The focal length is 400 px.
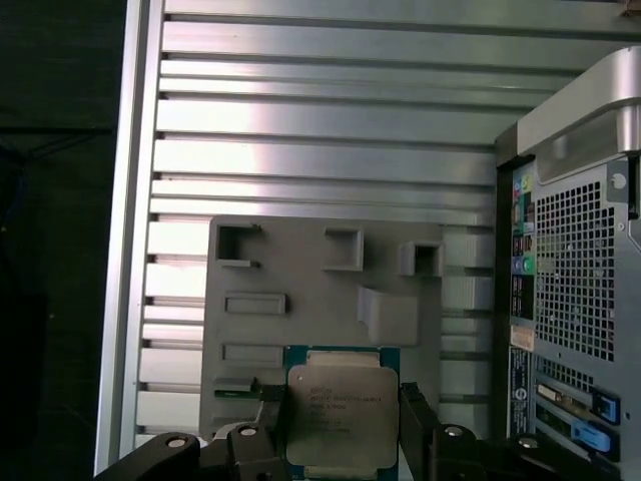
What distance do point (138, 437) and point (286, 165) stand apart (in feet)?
0.954

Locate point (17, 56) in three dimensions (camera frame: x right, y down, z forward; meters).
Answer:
(-0.982, -0.613, 1.283)

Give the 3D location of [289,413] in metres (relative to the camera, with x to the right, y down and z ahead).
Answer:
(-0.011, 0.064, 0.151)

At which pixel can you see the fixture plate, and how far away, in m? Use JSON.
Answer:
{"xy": [299, 272], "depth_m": 0.370}

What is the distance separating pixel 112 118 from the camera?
1.262 m

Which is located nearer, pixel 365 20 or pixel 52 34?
pixel 365 20

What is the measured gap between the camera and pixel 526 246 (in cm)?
33.5

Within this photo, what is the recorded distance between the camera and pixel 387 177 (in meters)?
0.383

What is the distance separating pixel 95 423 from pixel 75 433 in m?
0.068

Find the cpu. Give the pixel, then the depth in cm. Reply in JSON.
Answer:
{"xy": [341, 396], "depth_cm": 15.1}

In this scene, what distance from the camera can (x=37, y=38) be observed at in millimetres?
1287

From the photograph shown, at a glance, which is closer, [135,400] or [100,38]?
[135,400]

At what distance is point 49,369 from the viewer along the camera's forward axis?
3.928ft

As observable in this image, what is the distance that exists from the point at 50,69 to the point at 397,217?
1.414 m

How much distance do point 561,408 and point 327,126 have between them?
312 mm

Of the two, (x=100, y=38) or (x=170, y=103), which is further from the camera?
(x=100, y=38)

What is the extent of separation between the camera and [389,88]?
0.388 metres

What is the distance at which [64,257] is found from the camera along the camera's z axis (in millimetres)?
1224

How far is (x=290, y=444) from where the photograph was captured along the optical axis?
15.1 cm
